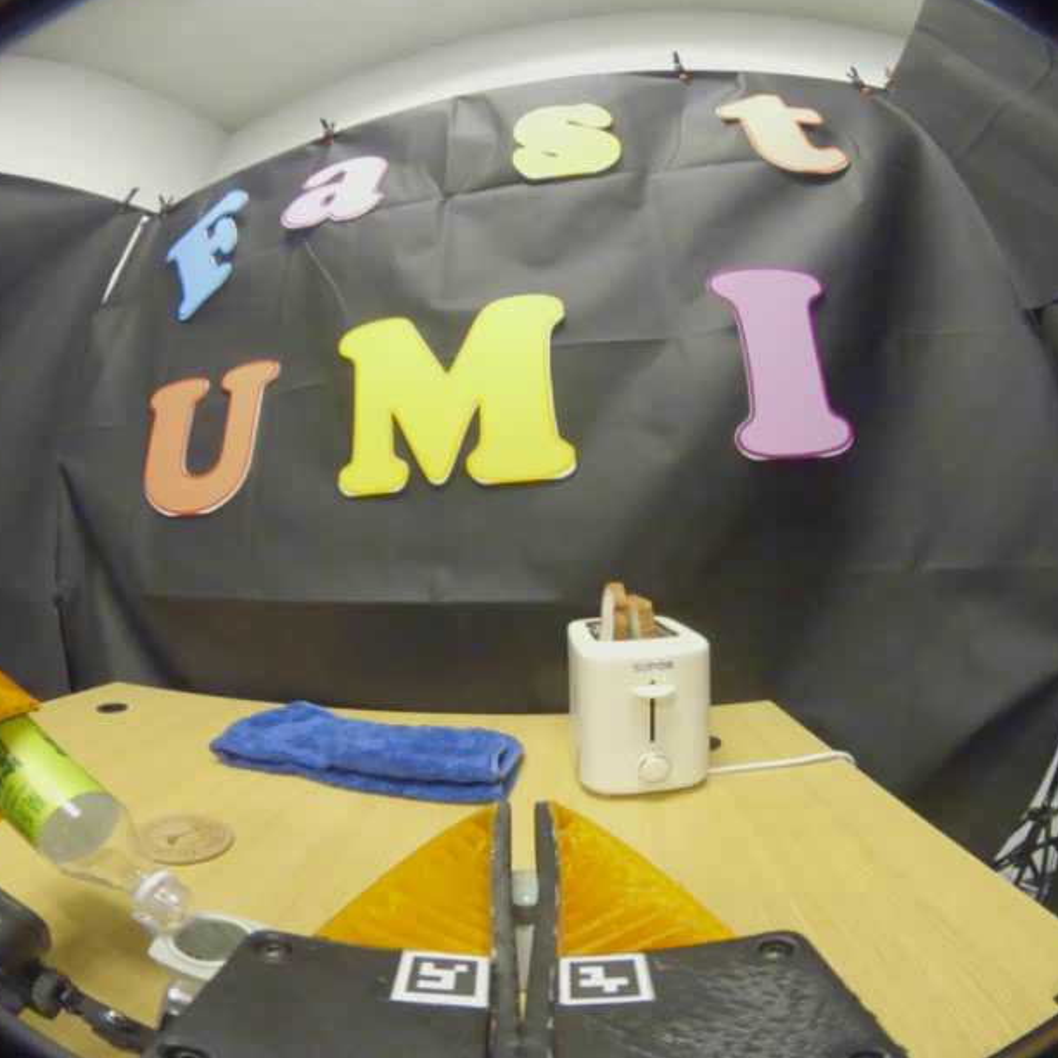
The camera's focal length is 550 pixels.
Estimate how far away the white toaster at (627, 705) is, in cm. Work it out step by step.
Actual size ~ 12.8 cm
Edge pixels: (569, 707), (707, 703)
Size in the image = sqrt((707 - 569)**2 + (707 - 703)**2) = 138 px
Depth = focal length * actual size / size in the image = 550 * 12.8 / 138 = 51.0 cm
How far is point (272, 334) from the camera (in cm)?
86.9
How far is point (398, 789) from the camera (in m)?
0.499
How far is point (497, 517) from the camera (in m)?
0.748
